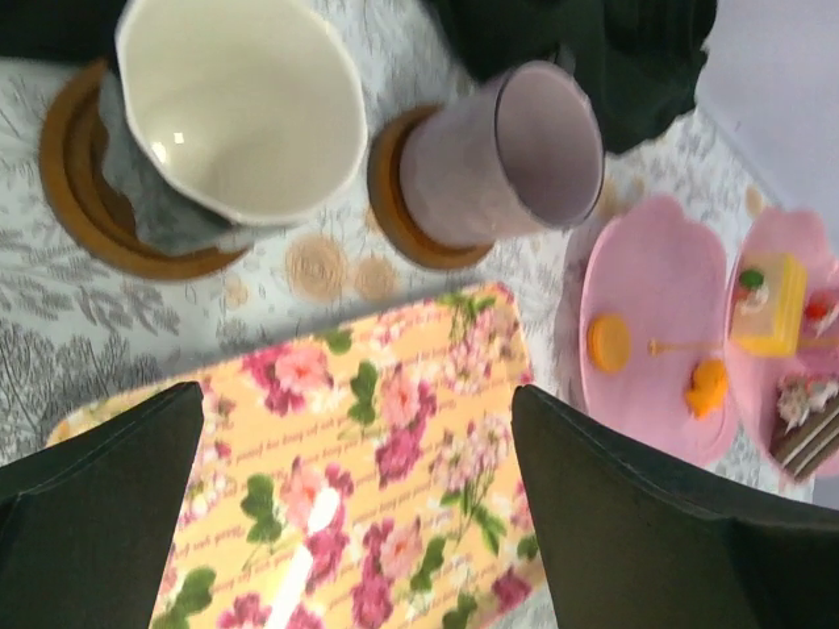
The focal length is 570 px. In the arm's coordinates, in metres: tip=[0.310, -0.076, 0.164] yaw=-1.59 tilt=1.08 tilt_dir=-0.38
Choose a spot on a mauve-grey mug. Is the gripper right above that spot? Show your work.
Mauve-grey mug: at (500, 167)
Going straight down, the gripper lands at: (187, 385)
Gap right in the image: about 0.120 m
Gap up in the image: about 0.105 m
Image right, in the arm's axes = (cos(yaw), sin(yaw)) = (cos(-1.59), sin(-1.59)) = (-0.019, -1.000)
Image up, in the arm's axes = (-sin(yaw), cos(yaw)) = (1.000, -0.019)
Move = gap right * image right + gap up * image up = 0.120 * (-0.019, -1.000) + 0.105 * (1.000, -0.019) = (0.103, -0.122) m
Target = tip + move = (0.310, -0.076) + (0.103, -0.122) = (0.413, -0.198) m
Length of the move = sqrt(0.103^2 + (-0.122)^2) = 0.160 m
Lined up (within 0.02 m)? 0.160 >= 0.02, so no
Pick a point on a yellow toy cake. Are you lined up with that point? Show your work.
Yellow toy cake: at (771, 283)
Going straight down, the gripper lands at: (187, 385)
Gap right in the image: about 0.348 m
Gap up in the image: about 0.066 m
Image right, in the arm's axes = (cos(yaw), sin(yaw)) = (cos(-1.59), sin(-1.59)) = (-0.019, -1.000)
Image up, in the arm's axes = (-sin(yaw), cos(yaw)) = (1.000, -0.019)
Move = gap right * image right + gap up * image up = 0.348 * (-0.019, -1.000) + 0.066 * (1.000, -0.019) = (0.059, -0.349) m
Target = tip + move = (0.310, -0.076) + (0.059, -0.349) = (0.369, -0.425) m
Length of the move = sqrt(0.059^2 + (-0.349)^2) = 0.354 m
Lined up (within 0.02 m)? 0.354 >= 0.02, so no
